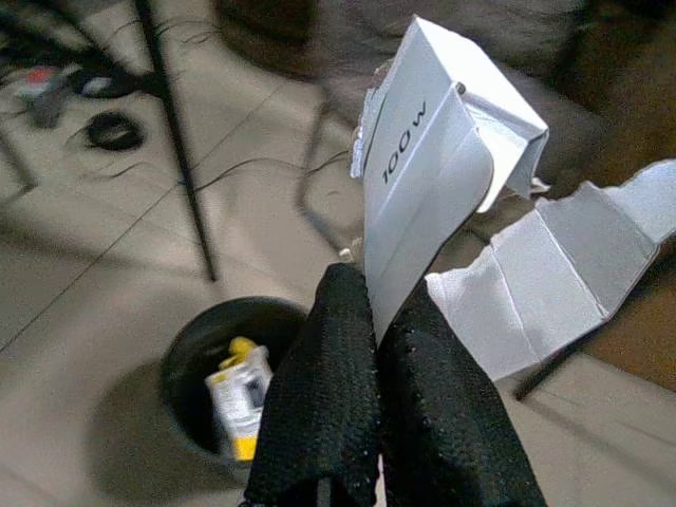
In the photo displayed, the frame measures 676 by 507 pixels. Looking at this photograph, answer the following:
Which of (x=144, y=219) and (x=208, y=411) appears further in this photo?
(x=144, y=219)

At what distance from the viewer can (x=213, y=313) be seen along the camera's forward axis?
2.087 ft

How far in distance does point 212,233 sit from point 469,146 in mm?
989

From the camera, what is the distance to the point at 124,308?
0.88 m

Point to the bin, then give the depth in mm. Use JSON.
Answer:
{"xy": [227, 359], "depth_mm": 699}

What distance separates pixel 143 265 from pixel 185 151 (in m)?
0.36

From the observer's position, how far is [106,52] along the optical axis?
23.90 inches

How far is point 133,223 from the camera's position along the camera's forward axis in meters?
1.01

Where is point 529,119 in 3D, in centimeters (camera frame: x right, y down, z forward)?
(3.0, -2.0, 6.8)

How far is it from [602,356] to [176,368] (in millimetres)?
821

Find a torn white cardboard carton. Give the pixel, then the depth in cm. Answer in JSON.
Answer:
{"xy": [444, 190], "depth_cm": 6.4}

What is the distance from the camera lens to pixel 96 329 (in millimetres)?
853

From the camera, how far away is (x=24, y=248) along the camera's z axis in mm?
947

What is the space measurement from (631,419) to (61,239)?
4.102 feet

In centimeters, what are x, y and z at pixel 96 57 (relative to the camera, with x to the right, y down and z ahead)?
(-34.5, -27.3, 61.4)

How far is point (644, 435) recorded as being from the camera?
82.0cm

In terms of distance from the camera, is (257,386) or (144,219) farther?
(144,219)

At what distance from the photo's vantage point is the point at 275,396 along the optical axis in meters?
0.06

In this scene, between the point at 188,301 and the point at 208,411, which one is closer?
the point at 208,411
